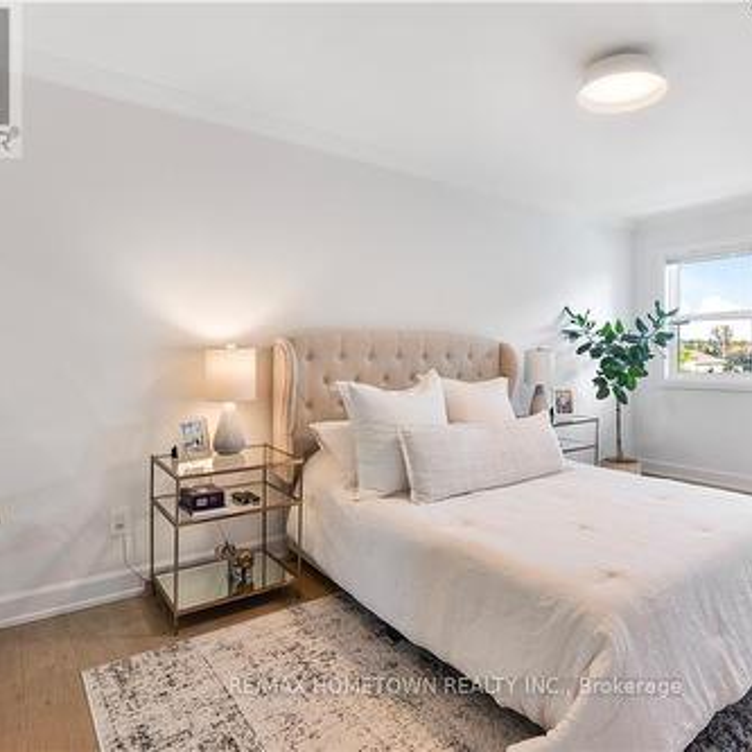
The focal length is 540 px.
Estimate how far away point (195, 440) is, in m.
2.616
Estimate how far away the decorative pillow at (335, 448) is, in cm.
268.9
